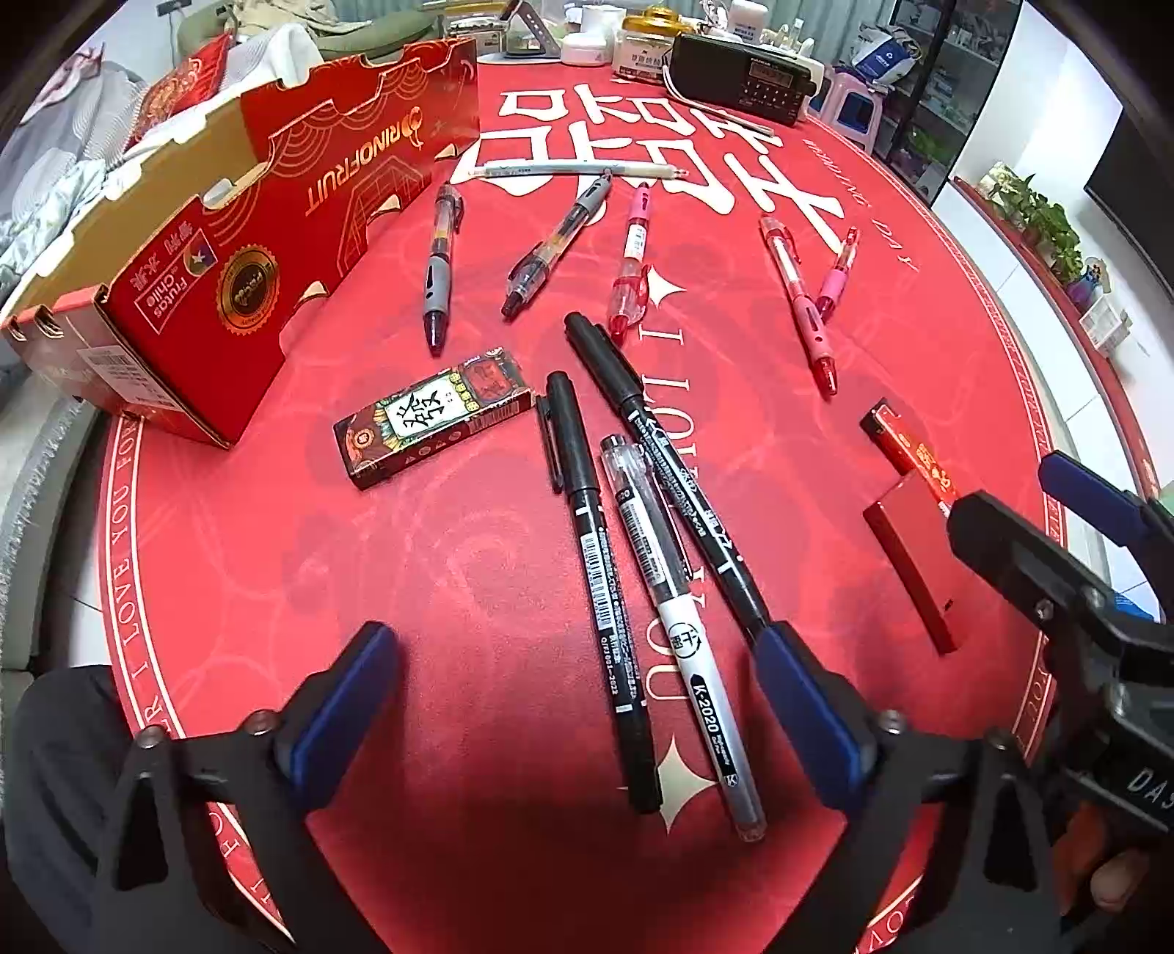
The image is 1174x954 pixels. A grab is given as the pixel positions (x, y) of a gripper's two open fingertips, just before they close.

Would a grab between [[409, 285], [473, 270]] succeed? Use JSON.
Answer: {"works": true}

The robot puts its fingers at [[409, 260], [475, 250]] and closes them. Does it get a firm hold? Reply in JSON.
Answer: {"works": true}

